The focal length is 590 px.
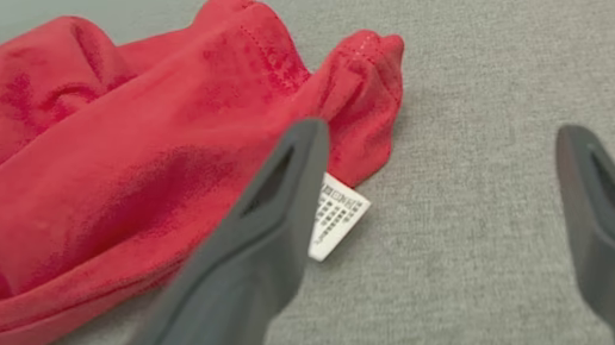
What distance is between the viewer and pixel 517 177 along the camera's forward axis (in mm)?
189

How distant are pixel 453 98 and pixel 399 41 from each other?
1.34 inches

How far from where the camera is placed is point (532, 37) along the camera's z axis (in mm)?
243

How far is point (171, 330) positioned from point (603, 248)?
5.6 centimetres

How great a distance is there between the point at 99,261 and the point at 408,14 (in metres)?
0.183

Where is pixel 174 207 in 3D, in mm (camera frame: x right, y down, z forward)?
(-39, 10, 193)

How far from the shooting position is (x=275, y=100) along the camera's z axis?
0.215 metres

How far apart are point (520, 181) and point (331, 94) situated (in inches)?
2.78

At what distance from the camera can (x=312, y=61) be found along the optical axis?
0.915ft

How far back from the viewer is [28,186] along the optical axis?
0.189 meters

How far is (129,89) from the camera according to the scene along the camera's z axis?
204 millimetres

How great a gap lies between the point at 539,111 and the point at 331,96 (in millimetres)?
79

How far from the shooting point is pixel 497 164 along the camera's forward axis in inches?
7.70

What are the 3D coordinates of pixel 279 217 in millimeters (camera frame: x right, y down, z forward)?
(-4, 6, 85)

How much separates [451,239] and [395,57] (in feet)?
0.238

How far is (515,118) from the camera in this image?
20.9 cm

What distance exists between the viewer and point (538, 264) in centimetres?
16.5

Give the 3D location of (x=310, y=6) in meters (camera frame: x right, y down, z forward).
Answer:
(0.001, -0.096, 0.337)
